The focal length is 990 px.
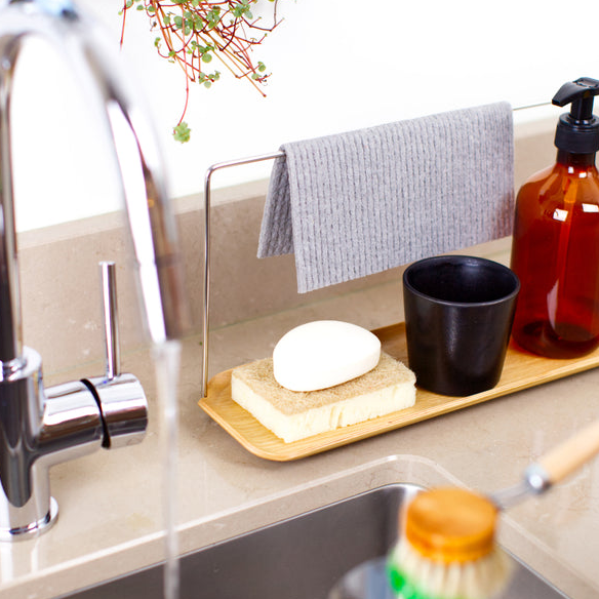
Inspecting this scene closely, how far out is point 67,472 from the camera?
0.84 m

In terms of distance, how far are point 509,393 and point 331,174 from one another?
27cm

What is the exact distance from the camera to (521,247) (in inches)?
38.6

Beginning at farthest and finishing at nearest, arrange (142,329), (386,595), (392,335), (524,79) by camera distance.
(524,79) > (392,335) > (386,595) > (142,329)

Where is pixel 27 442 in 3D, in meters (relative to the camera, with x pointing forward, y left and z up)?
(0.72, 0.20, -0.10)

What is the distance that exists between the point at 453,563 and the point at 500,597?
287 millimetres

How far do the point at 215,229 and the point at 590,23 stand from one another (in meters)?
0.58

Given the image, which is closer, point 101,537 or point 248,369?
point 101,537

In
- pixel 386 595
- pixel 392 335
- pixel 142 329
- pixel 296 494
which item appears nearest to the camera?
pixel 142 329

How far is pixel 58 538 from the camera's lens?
0.76m

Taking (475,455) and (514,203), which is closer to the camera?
(475,455)

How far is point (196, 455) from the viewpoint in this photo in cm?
86

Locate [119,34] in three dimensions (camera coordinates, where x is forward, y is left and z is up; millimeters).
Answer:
(930, 167, 246)

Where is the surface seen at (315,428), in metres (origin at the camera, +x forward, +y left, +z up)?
(0.85, -0.01, -0.11)

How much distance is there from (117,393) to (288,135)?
1.41 feet

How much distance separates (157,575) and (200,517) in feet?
0.18

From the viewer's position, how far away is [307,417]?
837 millimetres

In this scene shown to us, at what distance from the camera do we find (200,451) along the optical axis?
861mm

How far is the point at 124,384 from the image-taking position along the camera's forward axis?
2.46ft

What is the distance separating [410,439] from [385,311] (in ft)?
0.83

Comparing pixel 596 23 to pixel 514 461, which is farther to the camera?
pixel 596 23

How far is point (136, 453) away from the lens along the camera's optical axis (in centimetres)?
86

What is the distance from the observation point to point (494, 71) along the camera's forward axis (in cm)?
120
